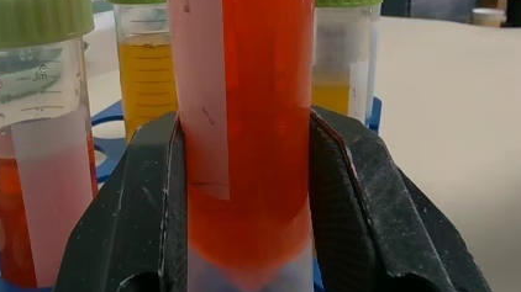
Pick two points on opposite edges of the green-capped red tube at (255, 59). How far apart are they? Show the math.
Physical size ≈ 2.5 cm
Opposite edges: (173, 59), (311, 59)
Apparent size = 311 − 173 = 138 px
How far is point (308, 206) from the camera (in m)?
0.096
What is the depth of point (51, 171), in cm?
11.5
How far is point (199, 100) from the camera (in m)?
0.086
